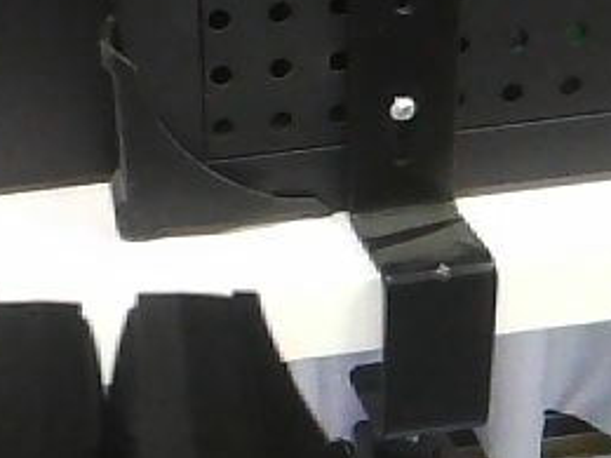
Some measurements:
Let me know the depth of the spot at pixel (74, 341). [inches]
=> The distance from the camera to the spot at pixel (74, 341) is 4.1 inches.
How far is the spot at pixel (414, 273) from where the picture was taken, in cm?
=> The spot at pixel (414, 273) sits 31.3 centimetres from the camera.
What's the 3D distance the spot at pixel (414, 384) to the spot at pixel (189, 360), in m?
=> In the real scene, the spot at pixel (414, 384) and the spot at pixel (189, 360) are separated by 0.234 metres, point to point.
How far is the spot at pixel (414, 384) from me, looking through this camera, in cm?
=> Measured from the camera, the spot at pixel (414, 384) is 32.9 centimetres away.
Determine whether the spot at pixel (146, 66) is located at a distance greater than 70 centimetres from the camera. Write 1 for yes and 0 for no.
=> 0
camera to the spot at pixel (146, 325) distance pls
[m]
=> The z-distance from the camera to the spot at pixel (146, 325) is 0.106 metres.
